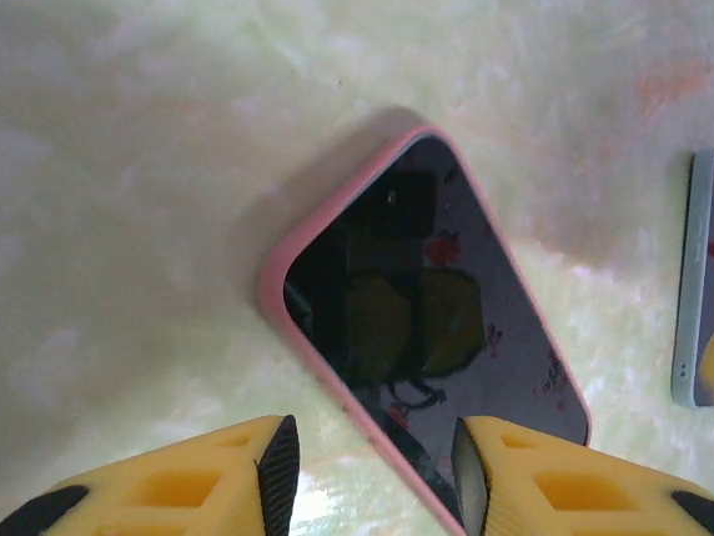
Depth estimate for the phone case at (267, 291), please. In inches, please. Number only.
4.7

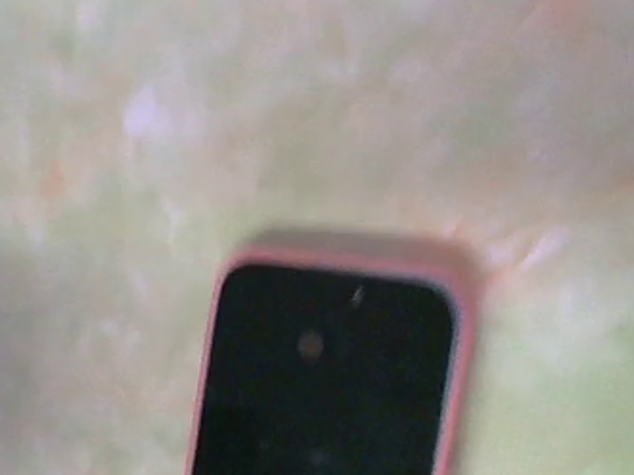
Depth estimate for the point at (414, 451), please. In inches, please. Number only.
7.3

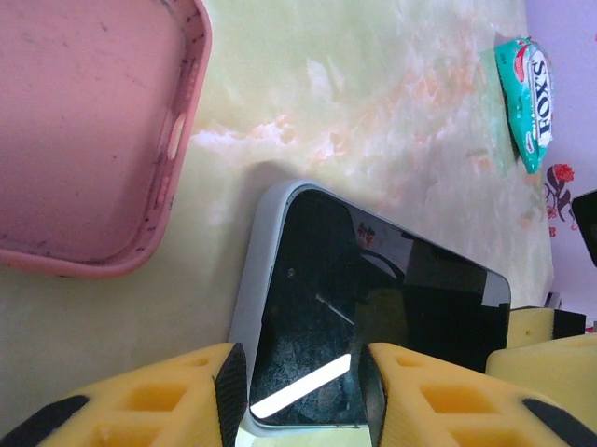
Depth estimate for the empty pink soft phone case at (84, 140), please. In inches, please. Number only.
3.0

